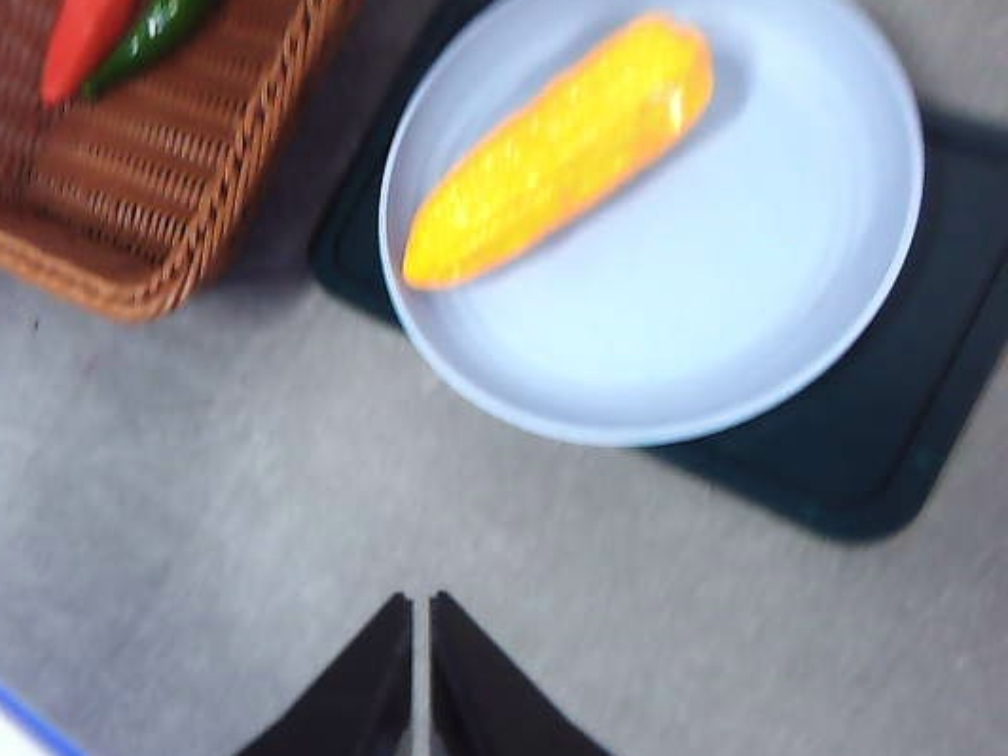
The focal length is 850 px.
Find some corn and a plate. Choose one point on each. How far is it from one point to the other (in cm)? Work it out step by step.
Corn: at (622, 103), depth ≈ 31.1 cm
Plate: at (673, 315), depth ≈ 33.6 cm
Offset across the image ≈ 7.9 cm
Depth offset = 33.6 - 31.1 = 2.5 cm
Total distance = √(offset across the image² + depth offset²) = √(7.9² + 2.5²) = 8.3 cm
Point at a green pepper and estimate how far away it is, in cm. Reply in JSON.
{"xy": [146, 50], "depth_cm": 41.5}
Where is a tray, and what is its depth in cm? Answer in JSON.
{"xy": [846, 457], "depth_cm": 30.8}
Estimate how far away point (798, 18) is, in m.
0.327
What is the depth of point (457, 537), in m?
0.346
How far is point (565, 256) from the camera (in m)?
0.354
